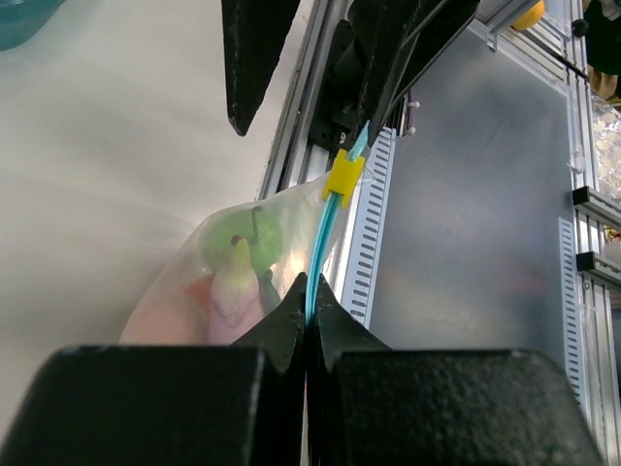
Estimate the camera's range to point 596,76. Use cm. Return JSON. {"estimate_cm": 109}
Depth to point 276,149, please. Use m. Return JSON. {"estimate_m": 0.42}
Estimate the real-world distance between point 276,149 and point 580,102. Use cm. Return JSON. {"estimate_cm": 71}
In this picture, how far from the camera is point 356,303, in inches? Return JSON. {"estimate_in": 16}
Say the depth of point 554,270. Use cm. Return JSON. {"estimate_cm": 59}
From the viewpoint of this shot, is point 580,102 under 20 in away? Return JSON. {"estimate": false}
